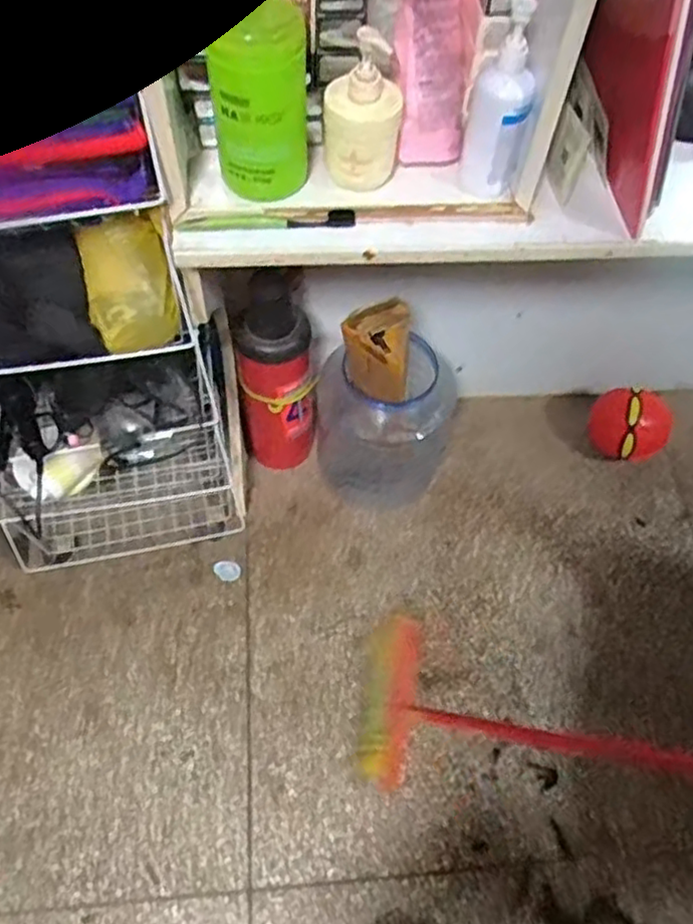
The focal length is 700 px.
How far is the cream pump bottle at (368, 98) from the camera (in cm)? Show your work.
Endpoints: (363, 25), (363, 192)
Actual size ~ 16.5 cm
Size in pixels = 192 - 25 = 167 px
Depth = focal length * actual size / size in pixels = 700 * 16.5 / 167 = 69.2 cm
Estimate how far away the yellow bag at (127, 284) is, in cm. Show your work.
Endpoints: (113, 217), (140, 351)
Actual size ~ 15.8 cm
Size in pixels = sqrt((140 - 113)**2 + (351 - 217)**2) = 137 px
Depth = focal length * actual size / size in pixels = 700 * 15.8 / 137 = 80.7 cm
